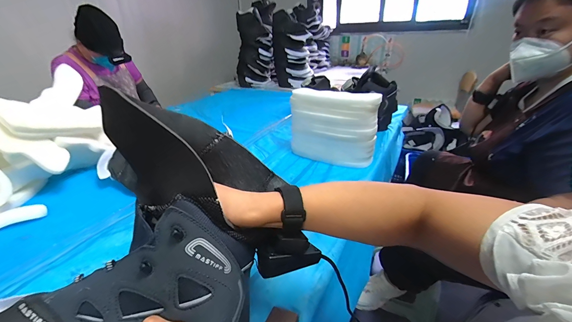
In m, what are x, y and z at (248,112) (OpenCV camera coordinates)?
(-0.196, -0.254, 1.438)

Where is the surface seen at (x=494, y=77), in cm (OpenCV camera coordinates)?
(68.8, -27.4, 89.7)

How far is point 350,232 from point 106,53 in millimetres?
1455

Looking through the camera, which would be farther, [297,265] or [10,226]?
[10,226]

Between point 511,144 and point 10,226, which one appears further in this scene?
point 511,144

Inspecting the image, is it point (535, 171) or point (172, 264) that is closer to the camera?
point (172, 264)

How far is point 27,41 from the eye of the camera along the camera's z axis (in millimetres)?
1565

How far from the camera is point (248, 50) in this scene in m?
1.90

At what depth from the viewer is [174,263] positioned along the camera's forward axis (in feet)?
0.81

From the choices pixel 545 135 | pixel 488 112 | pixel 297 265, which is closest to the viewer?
pixel 297 265

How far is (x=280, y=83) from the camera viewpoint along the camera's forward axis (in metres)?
1.98

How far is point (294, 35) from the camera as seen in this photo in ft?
5.73

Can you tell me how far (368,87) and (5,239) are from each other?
1.12 metres

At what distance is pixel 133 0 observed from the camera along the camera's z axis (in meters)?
2.24

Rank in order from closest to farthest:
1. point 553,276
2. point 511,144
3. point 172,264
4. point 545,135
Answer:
point 553,276 → point 172,264 → point 545,135 → point 511,144

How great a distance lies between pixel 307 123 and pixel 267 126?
0.38m

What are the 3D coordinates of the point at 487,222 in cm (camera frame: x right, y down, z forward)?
(20.5, 6.2, 27.7)

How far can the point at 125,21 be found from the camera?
7.541 feet

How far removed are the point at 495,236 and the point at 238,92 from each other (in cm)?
176.8

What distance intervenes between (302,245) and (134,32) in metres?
2.73

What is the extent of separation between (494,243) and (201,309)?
26.4 cm

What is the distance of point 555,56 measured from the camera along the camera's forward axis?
67.9cm

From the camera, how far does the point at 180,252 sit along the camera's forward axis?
249mm
